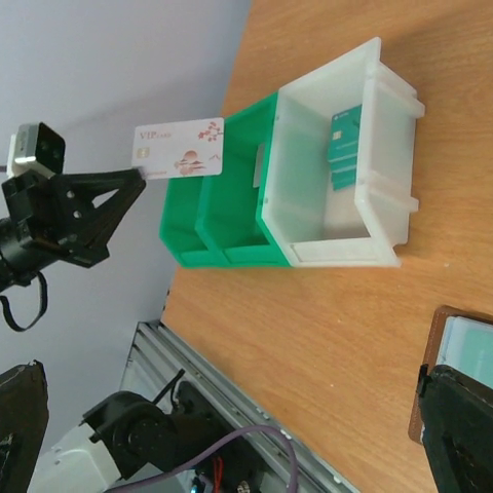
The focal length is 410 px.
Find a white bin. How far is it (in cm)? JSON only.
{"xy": [351, 226], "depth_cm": 40.1}
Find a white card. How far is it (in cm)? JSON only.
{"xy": [178, 149], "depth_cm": 35.6}
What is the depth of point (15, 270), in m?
0.352
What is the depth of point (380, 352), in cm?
34.7
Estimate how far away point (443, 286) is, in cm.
31.5
